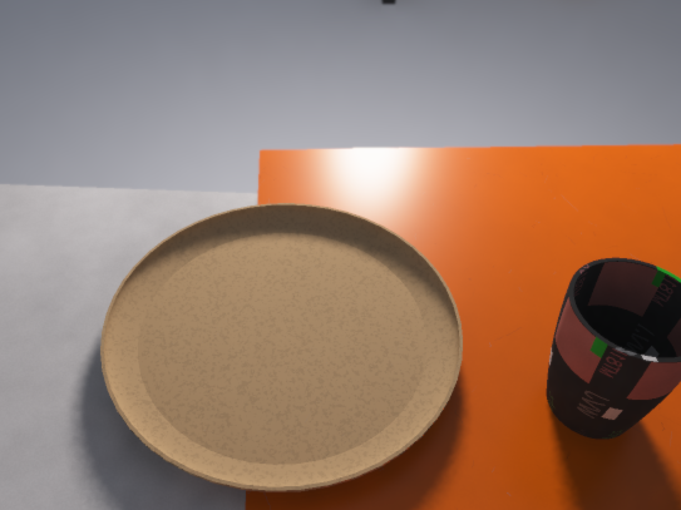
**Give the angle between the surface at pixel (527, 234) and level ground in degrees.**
0

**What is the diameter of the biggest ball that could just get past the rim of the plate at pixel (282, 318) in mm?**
164

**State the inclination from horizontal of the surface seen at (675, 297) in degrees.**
88

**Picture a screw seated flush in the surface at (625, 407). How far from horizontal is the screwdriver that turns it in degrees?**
7

